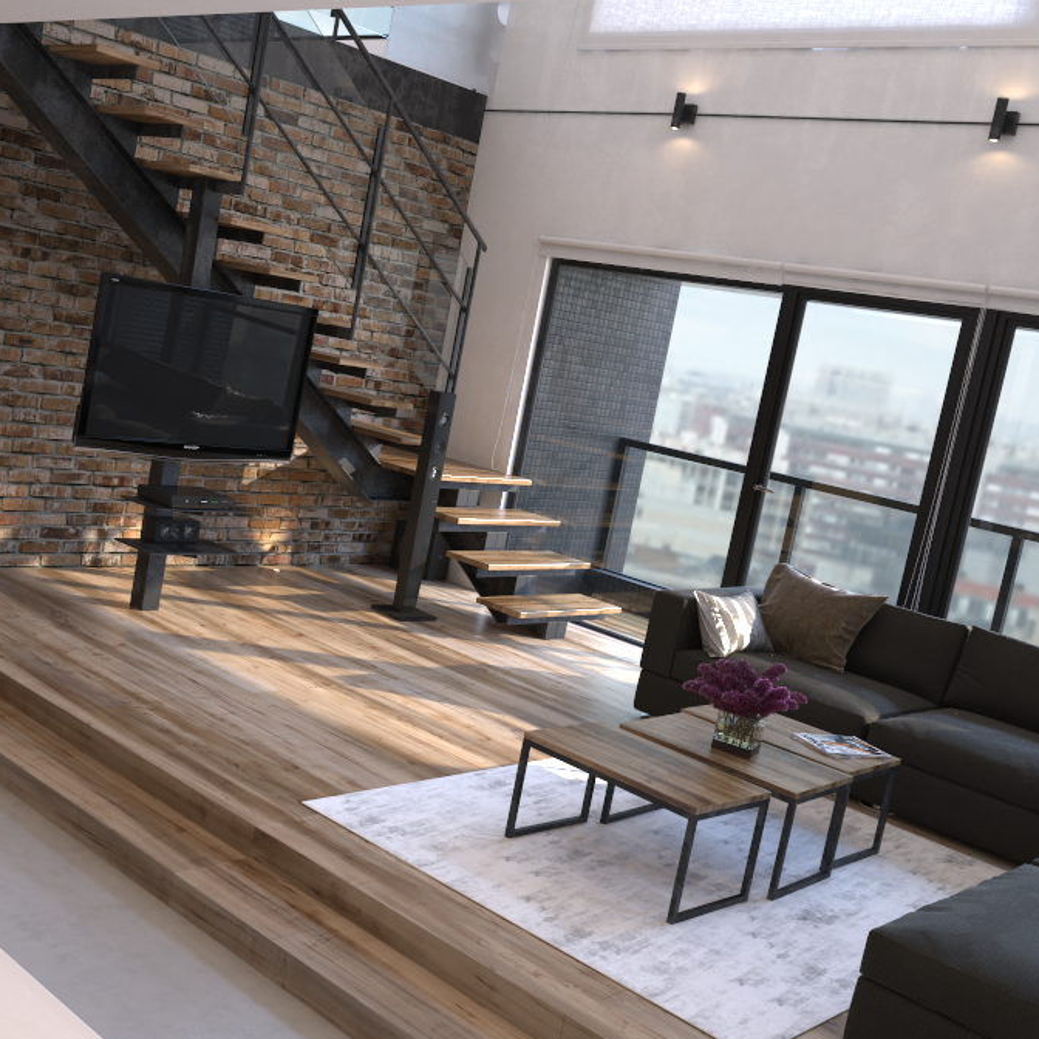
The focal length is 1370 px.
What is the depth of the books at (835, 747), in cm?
476.5
